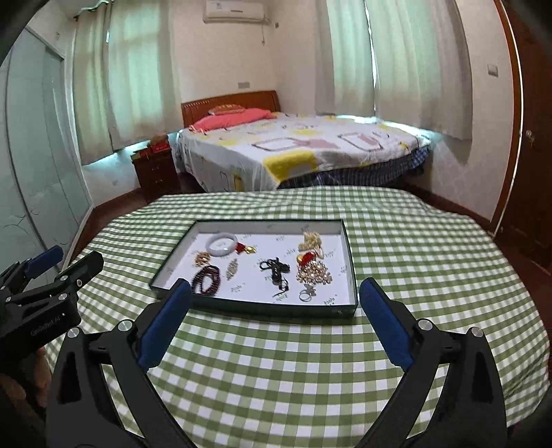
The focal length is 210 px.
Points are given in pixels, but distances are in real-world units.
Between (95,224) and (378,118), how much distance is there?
3.12 metres

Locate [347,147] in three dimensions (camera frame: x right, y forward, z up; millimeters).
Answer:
(351, 953, 364)

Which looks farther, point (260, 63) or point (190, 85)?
point (260, 63)

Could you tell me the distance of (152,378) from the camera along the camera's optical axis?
0.20 meters

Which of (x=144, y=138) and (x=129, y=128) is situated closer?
(x=129, y=128)

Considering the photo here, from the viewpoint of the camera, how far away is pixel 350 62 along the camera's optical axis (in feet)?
4.89

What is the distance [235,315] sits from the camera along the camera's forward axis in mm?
296

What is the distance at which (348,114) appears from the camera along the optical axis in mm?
1803

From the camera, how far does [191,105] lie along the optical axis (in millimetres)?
2184

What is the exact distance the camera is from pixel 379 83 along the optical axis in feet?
4.53

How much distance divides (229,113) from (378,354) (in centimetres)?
248.2

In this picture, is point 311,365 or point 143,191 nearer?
point 311,365

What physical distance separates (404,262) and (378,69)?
1.80m

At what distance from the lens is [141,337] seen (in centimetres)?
6.2

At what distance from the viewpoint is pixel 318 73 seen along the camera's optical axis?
186.5cm

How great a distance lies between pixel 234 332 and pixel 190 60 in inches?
116.14

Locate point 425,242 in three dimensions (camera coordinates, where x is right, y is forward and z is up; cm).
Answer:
(32.9, 38.4, -4.4)

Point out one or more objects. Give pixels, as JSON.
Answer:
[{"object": "silver ring", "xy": [306, 295]}, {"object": "dark red bead string", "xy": [207, 281]}, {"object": "shallow dark green tray", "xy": [351, 255]}, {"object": "white bangle", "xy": [222, 244]}]
